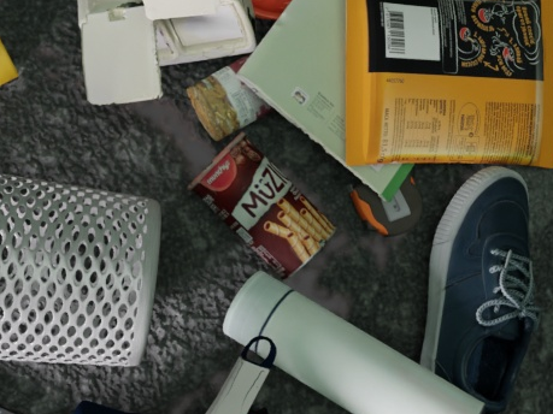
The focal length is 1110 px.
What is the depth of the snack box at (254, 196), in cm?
98.0
